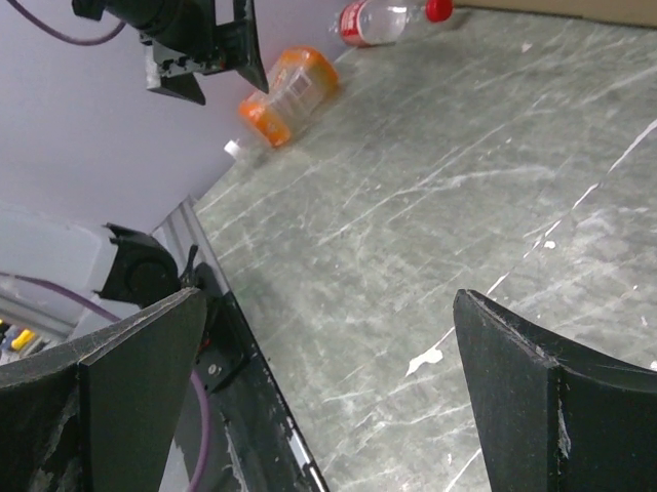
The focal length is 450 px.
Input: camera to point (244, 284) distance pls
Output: ~54.6 cm.
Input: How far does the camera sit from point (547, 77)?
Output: ~43.3 cm.
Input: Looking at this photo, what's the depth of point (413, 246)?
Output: ~42.0 cm.
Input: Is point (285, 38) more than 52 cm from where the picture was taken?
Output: Yes.
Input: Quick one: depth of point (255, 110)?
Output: ~63.3 cm.
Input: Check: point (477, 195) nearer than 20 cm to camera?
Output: No.
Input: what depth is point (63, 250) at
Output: ~40.9 cm.
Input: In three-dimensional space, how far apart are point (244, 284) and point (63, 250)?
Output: ~19.9 cm.
